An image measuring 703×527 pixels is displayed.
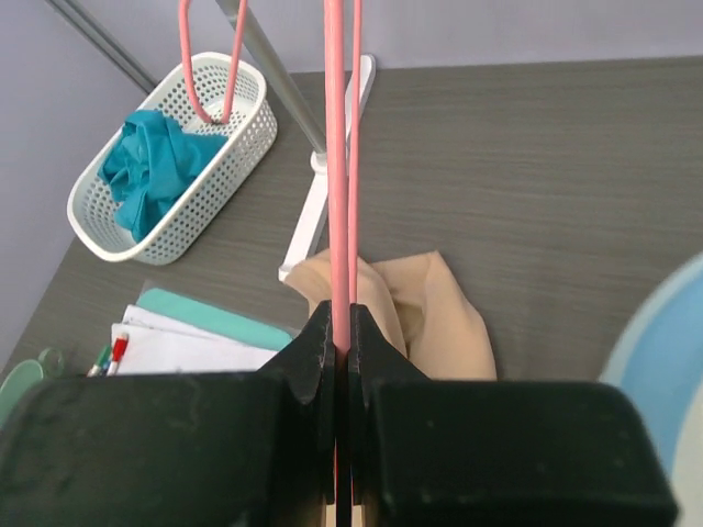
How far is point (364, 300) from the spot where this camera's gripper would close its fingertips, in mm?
302

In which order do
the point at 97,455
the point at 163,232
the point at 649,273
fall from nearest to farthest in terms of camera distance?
the point at 97,455
the point at 649,273
the point at 163,232

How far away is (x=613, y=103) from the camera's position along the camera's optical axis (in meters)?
0.51

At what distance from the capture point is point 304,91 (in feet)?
2.34

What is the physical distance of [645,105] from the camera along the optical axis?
1.611 ft

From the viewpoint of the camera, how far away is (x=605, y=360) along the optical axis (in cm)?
40.5

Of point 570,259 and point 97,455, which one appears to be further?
point 570,259

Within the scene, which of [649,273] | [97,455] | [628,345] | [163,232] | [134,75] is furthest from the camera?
[134,75]

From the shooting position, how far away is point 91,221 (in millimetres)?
676

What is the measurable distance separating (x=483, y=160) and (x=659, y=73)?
222 millimetres

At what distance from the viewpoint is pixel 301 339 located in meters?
0.11

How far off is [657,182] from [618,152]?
0.05 m

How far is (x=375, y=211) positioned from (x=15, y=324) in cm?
65.8

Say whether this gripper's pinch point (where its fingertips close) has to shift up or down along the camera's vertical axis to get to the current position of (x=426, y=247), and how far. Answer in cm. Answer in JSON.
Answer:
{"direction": "up", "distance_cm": 3.7}

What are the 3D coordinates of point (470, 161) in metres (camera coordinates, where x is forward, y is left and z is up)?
(0.545, -0.149, 0.129)

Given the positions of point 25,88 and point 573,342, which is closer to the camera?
point 573,342

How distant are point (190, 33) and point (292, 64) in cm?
18.3

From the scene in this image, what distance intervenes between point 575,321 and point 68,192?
0.85 meters

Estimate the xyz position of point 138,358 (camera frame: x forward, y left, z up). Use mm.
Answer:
(607, 304, -135)

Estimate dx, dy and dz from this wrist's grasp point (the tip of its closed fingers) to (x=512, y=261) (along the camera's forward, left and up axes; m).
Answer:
(0.326, -0.179, 0.020)

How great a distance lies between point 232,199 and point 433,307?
38.3cm

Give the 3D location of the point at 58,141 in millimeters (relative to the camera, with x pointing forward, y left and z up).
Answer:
(757, 523, 217)

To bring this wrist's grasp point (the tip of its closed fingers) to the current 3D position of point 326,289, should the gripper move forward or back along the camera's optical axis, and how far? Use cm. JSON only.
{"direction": "forward", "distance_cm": 34.3}

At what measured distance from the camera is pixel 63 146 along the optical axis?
0.76 m

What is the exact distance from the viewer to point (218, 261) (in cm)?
63.2

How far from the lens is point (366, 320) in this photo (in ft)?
0.41

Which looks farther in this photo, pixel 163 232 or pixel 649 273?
pixel 163 232
